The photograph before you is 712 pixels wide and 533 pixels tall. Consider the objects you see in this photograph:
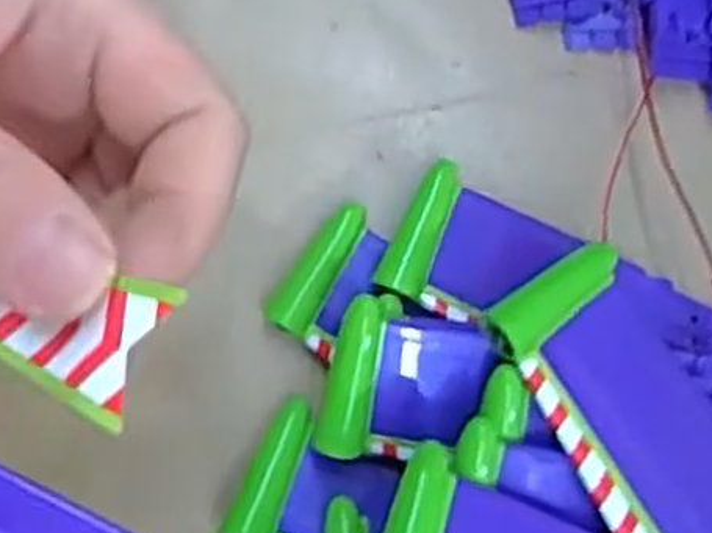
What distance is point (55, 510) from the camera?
0.163m

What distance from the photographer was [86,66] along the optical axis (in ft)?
0.592

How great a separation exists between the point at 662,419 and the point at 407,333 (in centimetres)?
6.1

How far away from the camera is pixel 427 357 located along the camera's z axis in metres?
0.265

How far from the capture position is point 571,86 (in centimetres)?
29.7

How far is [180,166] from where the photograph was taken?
0.571ft

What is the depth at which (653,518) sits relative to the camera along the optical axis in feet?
0.841

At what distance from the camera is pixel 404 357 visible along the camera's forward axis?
266 mm

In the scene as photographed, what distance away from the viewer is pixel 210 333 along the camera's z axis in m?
0.284

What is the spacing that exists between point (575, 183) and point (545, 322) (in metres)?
0.052

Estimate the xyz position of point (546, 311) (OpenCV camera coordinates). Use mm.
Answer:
(43, 10, 257)

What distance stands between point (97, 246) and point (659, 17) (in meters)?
0.186

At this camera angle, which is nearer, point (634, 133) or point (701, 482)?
point (701, 482)

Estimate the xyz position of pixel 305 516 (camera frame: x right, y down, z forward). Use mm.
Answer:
(-12, 59, 272)

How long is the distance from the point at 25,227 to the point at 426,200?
14.1cm

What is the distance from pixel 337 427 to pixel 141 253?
0.357 ft

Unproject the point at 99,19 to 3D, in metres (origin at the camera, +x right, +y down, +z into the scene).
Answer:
(-0.043, -0.041, 0.177)

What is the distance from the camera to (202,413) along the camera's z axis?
28.2 centimetres

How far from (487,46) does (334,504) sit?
12.8cm

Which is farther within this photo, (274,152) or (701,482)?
(274,152)
